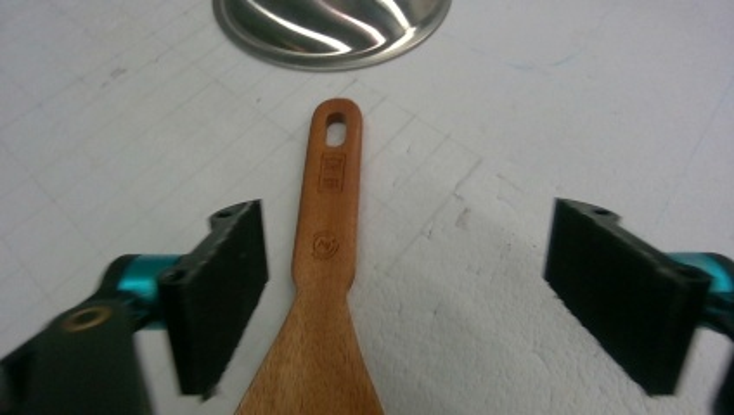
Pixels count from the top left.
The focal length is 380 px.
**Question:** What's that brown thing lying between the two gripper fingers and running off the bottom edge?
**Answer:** It's a wooden spatula with a hole at the end of its handle.

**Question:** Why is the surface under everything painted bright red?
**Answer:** It's not red, it's whitish.

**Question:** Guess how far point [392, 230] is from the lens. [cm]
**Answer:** about 16.0 centimeters

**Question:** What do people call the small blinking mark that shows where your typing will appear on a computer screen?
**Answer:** The cursor

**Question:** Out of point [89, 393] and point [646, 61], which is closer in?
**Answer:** point [89, 393]

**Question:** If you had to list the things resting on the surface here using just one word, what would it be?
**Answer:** Kitchenware

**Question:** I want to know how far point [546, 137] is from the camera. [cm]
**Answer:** about 18.1 centimeters

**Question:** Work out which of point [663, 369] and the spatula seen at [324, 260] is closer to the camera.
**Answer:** point [663, 369]

